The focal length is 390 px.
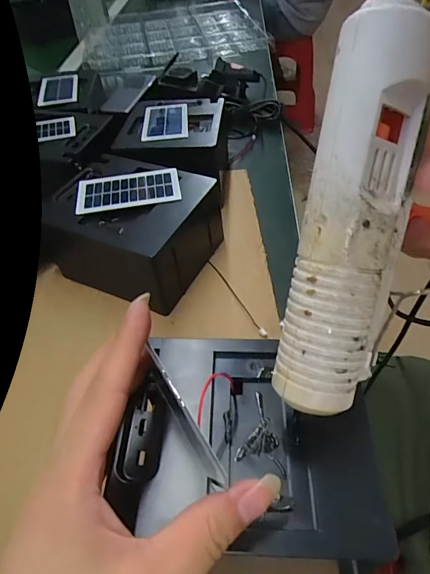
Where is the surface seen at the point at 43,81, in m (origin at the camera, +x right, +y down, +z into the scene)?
(-0.247, -0.295, 0.562)

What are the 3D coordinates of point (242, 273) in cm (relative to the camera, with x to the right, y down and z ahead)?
(2.7, -1.4, 39.0)

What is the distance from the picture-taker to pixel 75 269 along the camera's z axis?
386mm

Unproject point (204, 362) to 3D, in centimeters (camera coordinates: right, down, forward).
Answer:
(-0.6, 4.6, 24.2)

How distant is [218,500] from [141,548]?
0.109ft

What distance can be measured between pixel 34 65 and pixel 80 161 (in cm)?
75.2

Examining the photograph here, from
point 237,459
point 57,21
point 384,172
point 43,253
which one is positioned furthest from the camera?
point 57,21

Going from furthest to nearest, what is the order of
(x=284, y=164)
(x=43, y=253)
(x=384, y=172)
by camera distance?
(x=284, y=164) > (x=43, y=253) > (x=384, y=172)

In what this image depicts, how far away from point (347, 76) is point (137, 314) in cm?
13.5

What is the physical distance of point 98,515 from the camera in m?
0.145

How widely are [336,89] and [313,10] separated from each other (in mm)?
1984

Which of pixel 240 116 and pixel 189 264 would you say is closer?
pixel 189 264

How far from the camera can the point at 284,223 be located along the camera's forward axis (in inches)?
18.13

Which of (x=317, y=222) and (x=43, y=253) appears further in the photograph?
(x=43, y=253)

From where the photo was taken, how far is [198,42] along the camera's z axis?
871 mm

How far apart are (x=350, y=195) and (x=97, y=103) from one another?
0.528 m

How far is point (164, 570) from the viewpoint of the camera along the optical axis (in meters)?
0.140

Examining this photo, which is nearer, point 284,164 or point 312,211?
point 312,211

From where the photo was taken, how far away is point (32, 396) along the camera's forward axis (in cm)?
31.9

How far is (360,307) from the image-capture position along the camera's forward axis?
0.549 ft

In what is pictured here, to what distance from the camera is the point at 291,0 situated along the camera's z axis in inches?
65.60

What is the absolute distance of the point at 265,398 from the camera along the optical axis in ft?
0.762

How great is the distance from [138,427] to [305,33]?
214.1cm
